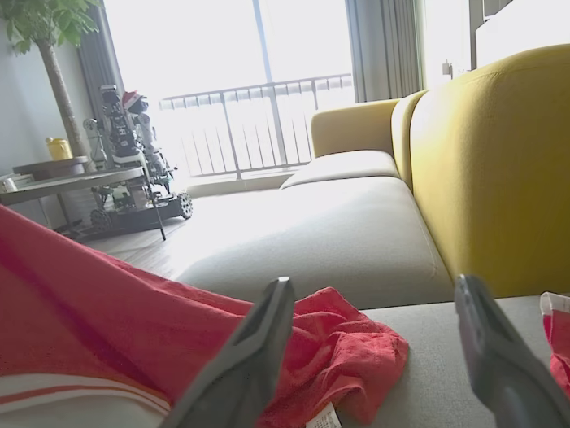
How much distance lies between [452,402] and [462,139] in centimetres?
44.1

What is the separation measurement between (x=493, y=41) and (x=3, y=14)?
3.404 m

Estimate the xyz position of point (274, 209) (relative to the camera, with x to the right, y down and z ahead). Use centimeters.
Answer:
(-2.9, -1.2, 130.8)

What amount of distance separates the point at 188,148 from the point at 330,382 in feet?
14.369

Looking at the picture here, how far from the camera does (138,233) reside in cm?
310.1

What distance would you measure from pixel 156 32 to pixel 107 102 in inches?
59.78

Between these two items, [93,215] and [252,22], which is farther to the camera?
[252,22]

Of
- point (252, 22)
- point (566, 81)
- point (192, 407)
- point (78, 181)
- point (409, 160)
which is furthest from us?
point (252, 22)

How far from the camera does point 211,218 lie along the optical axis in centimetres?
325.7

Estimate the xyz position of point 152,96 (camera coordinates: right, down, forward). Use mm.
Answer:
(-1276, -1151, 4447)

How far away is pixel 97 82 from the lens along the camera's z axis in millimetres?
4255

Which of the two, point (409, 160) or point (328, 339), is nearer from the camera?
point (328, 339)

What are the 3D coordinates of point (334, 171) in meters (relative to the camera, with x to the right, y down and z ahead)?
(0.242, -0.206, 1.967)

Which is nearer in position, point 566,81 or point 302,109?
point 566,81

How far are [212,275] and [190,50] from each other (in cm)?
393.1

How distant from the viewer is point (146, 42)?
4333 millimetres

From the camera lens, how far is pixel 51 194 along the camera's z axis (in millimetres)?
2442

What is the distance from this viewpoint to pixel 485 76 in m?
0.585

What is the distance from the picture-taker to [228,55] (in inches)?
165.77

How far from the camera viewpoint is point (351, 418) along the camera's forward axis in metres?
0.303

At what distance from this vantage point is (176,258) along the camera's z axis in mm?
2322

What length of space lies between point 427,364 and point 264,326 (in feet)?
1.039

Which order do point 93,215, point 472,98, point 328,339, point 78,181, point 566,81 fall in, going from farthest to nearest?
point 93,215
point 78,181
point 472,98
point 566,81
point 328,339
